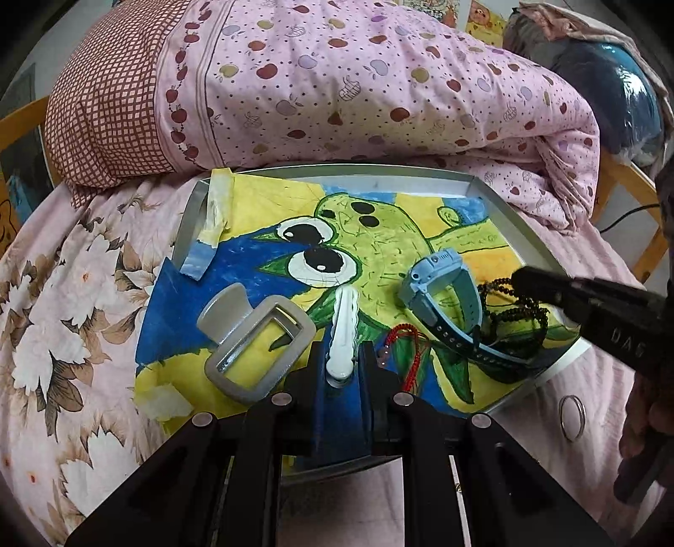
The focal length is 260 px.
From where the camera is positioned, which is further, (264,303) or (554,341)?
(554,341)

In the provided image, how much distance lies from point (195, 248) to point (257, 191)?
0.088 metres

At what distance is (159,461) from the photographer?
4.3cm

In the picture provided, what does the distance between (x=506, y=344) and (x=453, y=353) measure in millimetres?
54

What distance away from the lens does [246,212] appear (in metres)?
0.227

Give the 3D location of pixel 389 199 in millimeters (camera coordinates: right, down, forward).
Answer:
(58, -96, 280)

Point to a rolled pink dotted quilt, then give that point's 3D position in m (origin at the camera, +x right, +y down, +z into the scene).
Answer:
[337, 93], at (-0.001, -0.185, 0.201)

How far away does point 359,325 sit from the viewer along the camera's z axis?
176 mm

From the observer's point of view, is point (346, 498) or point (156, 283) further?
point (156, 283)

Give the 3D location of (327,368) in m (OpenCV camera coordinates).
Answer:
(-0.005, 0.038, 0.112)

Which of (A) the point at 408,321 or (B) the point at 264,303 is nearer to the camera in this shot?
(B) the point at 264,303

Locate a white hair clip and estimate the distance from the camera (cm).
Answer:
(345, 324), 13.0 cm

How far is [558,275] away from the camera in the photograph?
121 mm

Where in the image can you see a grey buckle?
(261,345)

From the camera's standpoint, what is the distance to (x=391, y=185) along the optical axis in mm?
287

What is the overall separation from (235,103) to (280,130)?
0.061 metres

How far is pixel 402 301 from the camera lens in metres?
0.194

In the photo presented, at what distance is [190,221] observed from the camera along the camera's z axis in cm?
18.7

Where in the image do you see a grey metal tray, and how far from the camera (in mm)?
(192, 215), 191 mm

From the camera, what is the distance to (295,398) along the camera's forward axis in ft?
0.247

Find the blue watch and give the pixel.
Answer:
(446, 303)

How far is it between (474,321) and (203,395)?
6.89 inches
